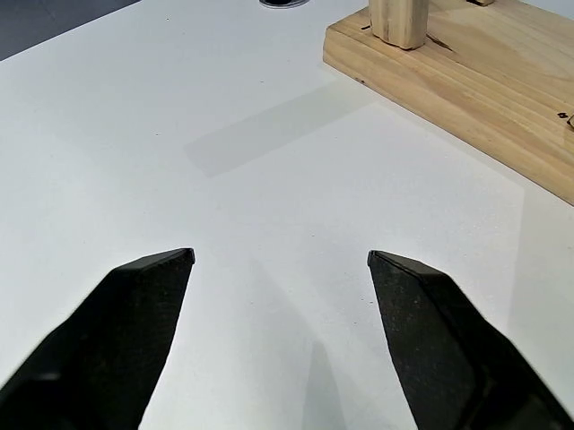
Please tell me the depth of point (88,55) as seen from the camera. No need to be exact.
Maybe 0.27 m.
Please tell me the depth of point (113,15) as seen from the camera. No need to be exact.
Maybe 0.31 m.
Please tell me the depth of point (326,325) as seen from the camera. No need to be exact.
Maybe 0.13 m.
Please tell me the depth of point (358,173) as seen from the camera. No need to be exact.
Maybe 0.18 m.
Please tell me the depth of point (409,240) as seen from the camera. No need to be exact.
Maybe 0.15 m.
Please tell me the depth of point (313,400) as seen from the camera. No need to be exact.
Maybe 0.12 m.
